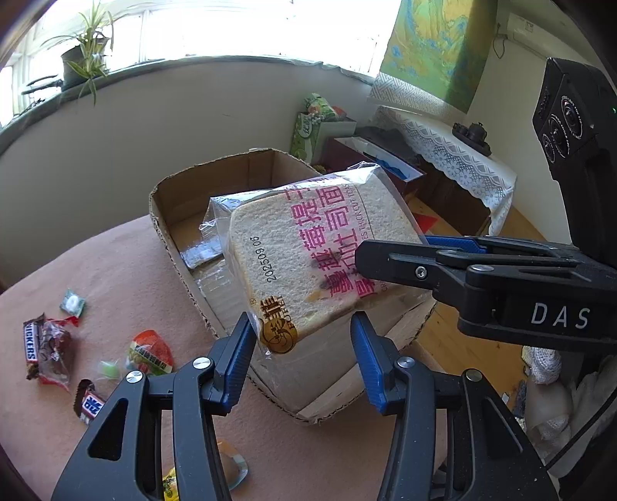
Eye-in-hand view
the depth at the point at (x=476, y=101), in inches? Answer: It's roughly 50.6 inches from the lens.
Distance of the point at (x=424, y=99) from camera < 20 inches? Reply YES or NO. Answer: NO.
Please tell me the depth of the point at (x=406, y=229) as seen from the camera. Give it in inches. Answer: I'd estimate 5.1 inches.
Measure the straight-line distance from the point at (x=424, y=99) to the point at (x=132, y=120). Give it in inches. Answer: Best guess: 54.4 inches.
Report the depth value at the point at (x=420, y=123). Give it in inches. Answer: Looks like 31.9 inches.
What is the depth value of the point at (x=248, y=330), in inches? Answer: Depth: 3.9 inches.
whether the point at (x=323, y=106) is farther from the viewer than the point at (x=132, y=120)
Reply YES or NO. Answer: YES.
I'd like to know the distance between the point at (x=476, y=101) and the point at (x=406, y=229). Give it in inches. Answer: It's about 88.3 inches.
